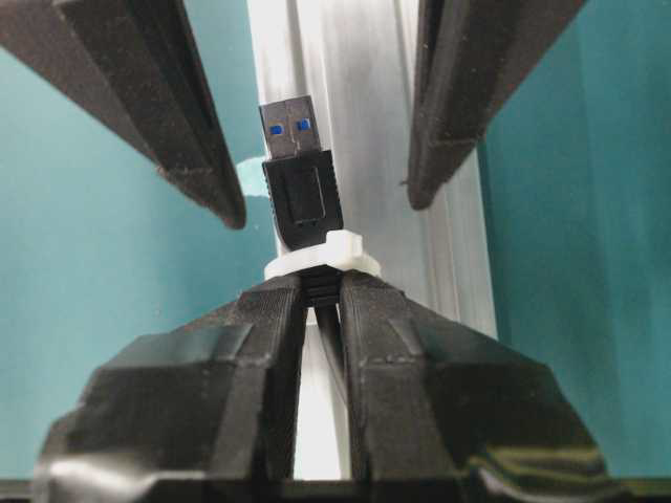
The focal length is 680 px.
Give the depth of the surface at (598, 25) relative to the camera. (in metres)
0.222 m.

How far back from the lens is the surface at (332, 444)? (in metres)
0.194 m.

the surface at (231, 480) vs the surface at (233, 336), which is further away
The surface at (233, 336).

The surface at (372, 71) is how far from the camera? (in metres)
0.202 m.

